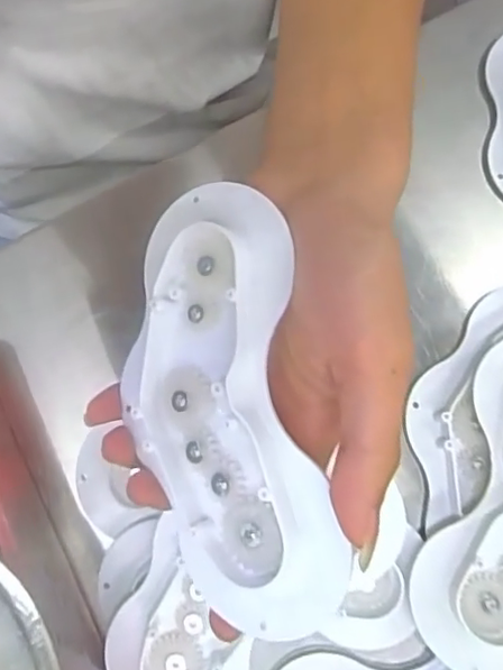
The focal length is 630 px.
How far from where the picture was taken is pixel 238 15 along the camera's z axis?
348 millimetres

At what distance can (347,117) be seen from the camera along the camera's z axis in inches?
9.45

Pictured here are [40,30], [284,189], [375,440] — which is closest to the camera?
[375,440]

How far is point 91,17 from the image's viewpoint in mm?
324

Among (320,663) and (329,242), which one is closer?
(329,242)

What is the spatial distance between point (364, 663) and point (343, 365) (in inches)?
6.97

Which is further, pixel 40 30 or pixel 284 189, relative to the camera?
pixel 40 30

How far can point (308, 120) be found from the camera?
0.25 m

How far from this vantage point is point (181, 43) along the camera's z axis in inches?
14.19

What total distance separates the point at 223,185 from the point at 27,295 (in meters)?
0.41

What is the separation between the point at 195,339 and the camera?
242 millimetres

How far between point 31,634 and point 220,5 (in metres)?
0.32

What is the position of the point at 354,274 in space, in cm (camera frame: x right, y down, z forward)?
(3.2, -2.1, 20.8)

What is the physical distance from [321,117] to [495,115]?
15.6 centimetres

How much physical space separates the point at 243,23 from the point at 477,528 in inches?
11.42

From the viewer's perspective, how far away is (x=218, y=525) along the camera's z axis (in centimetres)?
23.5

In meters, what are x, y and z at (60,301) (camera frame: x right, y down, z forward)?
(-0.186, -0.034, 0.594)

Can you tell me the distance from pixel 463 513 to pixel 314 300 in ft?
0.52

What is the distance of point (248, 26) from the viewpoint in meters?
0.36

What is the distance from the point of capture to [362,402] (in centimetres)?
20.7

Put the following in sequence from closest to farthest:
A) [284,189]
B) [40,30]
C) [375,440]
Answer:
1. [375,440]
2. [284,189]
3. [40,30]

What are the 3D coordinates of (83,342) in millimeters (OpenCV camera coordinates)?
(-161, 6, 592)
